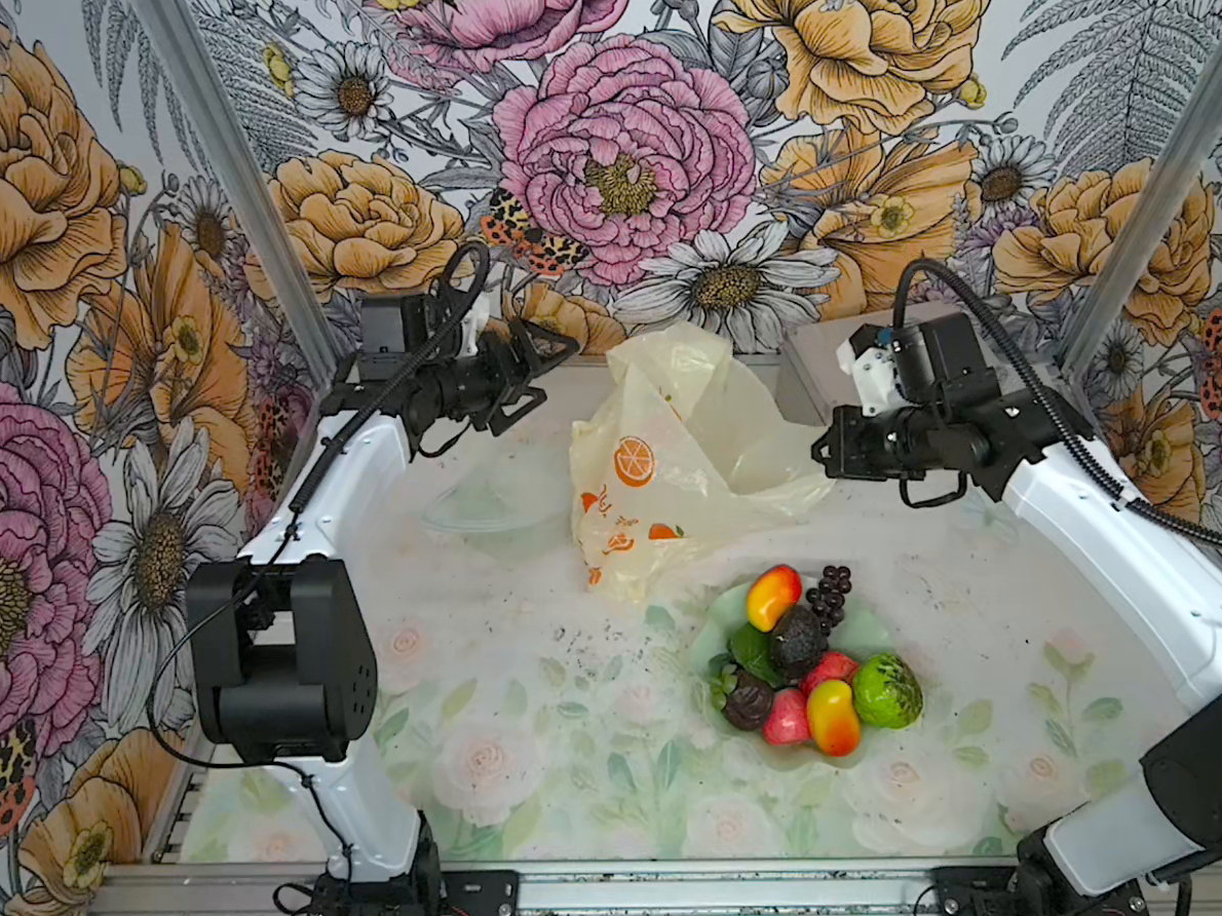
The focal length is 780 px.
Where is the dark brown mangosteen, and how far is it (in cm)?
(749, 704), 80.8 cm
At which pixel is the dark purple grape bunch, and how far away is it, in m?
(827, 599), 0.905 m
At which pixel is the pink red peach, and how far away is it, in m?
(787, 723), 0.814 m
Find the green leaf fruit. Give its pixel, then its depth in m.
(752, 648), 0.864 m
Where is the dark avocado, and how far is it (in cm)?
(801, 637), 83.0 cm
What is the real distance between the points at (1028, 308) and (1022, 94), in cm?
36.5
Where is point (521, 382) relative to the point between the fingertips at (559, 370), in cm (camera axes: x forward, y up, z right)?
-9.6, -2.0, -2.4
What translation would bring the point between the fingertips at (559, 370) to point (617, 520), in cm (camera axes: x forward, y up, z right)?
1.5, -17.0, 6.5
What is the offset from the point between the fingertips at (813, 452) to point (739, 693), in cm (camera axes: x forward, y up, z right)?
-1.0, -25.0, -7.8
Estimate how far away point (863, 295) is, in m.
1.201
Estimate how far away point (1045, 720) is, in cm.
88.1
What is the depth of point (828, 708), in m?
0.788
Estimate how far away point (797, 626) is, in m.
0.836
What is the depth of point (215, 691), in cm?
48.8
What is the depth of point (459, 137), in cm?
99.9
